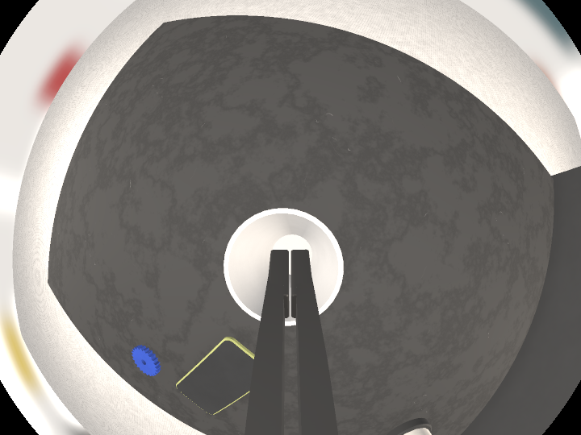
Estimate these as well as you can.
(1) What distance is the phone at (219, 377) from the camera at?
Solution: About 204 millimetres
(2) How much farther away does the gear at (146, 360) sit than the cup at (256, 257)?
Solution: About 38 millimetres
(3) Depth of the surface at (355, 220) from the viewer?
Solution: About 222 millimetres
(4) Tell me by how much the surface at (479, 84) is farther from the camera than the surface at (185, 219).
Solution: About 672 millimetres
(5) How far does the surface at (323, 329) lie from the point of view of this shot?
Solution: About 212 millimetres
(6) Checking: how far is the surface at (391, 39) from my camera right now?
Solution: About 977 millimetres
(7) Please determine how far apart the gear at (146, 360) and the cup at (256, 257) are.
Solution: About 268 millimetres
